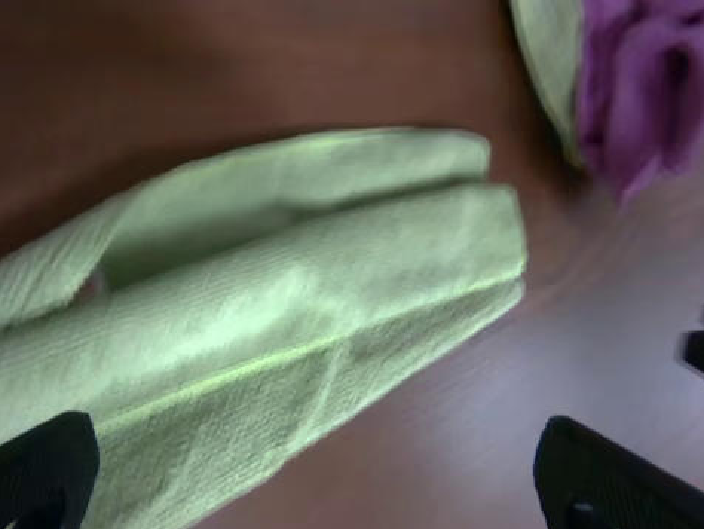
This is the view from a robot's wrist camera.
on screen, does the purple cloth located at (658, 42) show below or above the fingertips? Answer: above
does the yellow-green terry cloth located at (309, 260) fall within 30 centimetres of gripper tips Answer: yes
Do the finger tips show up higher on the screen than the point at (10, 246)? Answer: no
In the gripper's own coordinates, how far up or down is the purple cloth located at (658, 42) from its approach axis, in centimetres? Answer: 6.8 centimetres up
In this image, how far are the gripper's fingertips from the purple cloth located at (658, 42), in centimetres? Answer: 33.8 centimetres
